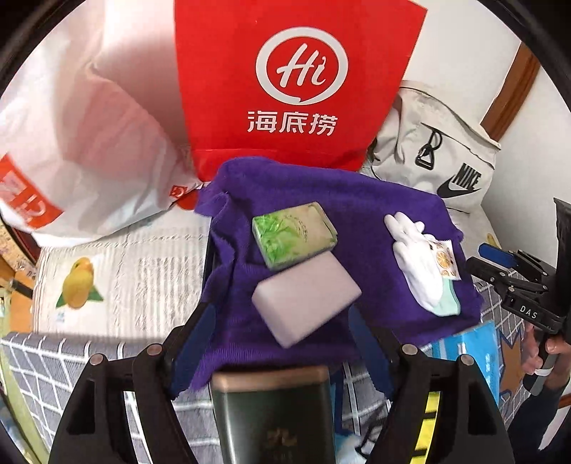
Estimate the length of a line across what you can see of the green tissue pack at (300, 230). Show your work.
Real size ≈ 7.8 cm
Endpoints: (258, 247), (329, 220)
Apparent size = √((329 − 258)² + (247 − 220)²) = 76 px
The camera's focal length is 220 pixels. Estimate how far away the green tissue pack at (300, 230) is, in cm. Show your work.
Depth = focal length × real size ÷ apparent size = 220 × 7.8 ÷ 76 = 22.6 cm
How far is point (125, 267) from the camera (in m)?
0.20
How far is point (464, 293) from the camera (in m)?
0.22
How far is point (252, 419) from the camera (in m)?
0.11
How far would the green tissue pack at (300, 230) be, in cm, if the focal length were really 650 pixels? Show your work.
Depth = focal length × real size ÷ apparent size = 650 × 7.8 ÷ 76 = 66.7 cm
